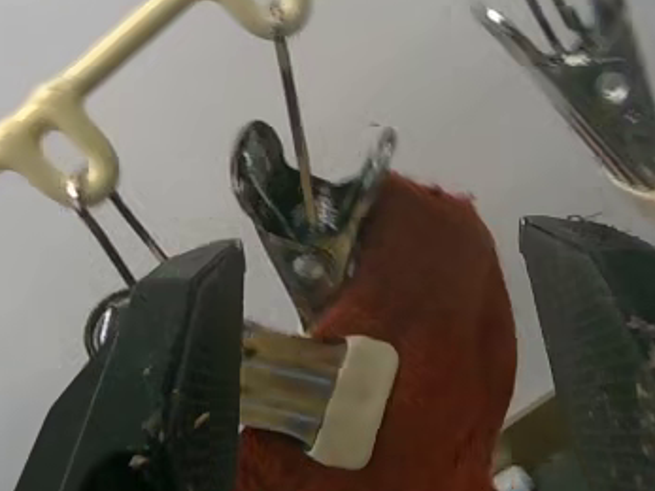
In this picture, how far from the camera is point (100, 363)? Use centimetres. Round it. Answer in JSON.
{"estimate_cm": 8}

which is nearer, point (150, 297) or point (410, 374)
Answer in JSON.
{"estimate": "point (150, 297)"}

hey which is further back, point (310, 344) or point (193, 355)
Answer in JSON.
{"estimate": "point (310, 344)"}

Judging from the image, how far is the red sock at (416, 369) from point (42, 484)? Use centimetres. Round it. Answer in JSON.
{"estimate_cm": 10}

depth of the red sock at (416, 369)
Use centimetres. Round it. Answer in JSON.
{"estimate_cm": 15}

